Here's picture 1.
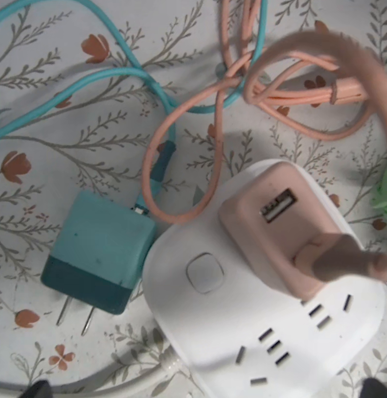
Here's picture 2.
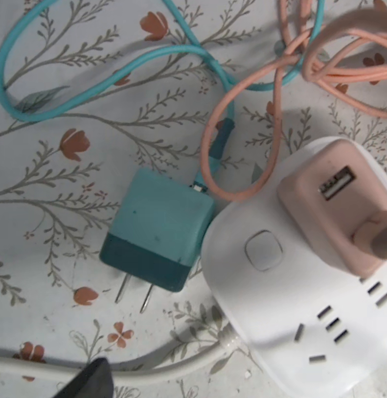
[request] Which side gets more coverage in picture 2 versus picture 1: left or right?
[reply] left
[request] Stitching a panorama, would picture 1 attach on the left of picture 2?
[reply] no
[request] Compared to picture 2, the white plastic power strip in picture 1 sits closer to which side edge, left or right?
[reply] left
